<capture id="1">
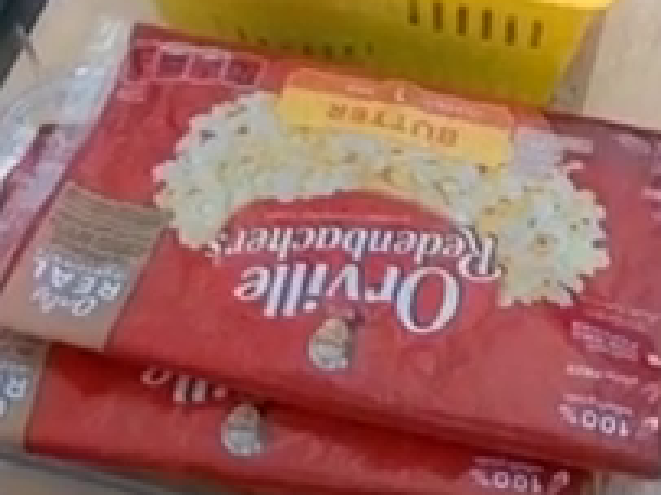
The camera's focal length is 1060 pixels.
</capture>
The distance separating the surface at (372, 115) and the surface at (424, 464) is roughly 94 mm.
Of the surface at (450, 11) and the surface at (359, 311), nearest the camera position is the surface at (359, 311).
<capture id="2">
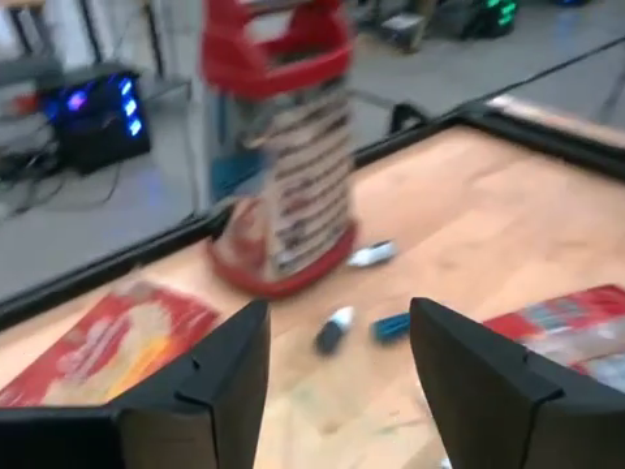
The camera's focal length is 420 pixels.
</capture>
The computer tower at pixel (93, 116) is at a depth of 2218 mm.
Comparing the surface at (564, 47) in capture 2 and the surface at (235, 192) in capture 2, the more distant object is the surface at (564, 47) in capture 2.
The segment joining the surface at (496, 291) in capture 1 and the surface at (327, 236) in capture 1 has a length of 43 mm.
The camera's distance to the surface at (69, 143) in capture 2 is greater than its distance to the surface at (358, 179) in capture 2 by 1611 mm.
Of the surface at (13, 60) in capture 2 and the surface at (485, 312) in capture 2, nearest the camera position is the surface at (485, 312) in capture 2.
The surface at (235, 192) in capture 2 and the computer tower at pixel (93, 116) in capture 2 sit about 2251 mm from each other.
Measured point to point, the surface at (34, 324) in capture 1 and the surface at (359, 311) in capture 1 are 75 mm apart.
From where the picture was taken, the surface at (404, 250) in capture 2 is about 458 mm away.
